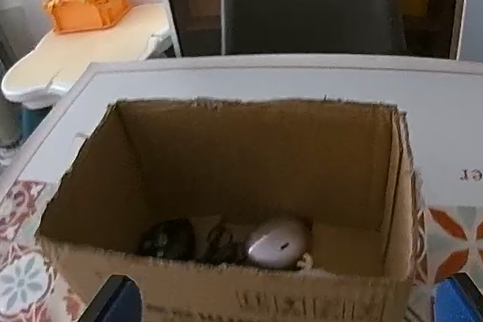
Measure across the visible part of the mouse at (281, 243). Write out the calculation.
True span ≈ 5.4 cm
Opposite edges: (246, 243), (307, 243)
Span in the image = 307 − 246 = 61 px
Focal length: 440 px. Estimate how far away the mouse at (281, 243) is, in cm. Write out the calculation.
Depth = focal length × true span ÷ span in the image = 440 × 5.4 ÷ 61 = 39.0 cm
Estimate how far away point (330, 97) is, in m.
0.593
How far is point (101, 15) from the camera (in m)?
1.421
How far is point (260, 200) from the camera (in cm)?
40.0
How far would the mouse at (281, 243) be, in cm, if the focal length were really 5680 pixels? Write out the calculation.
Depth = focal length × true span ÷ span in the image = 5680 × 5.4 ÷ 61 = 502.8 cm
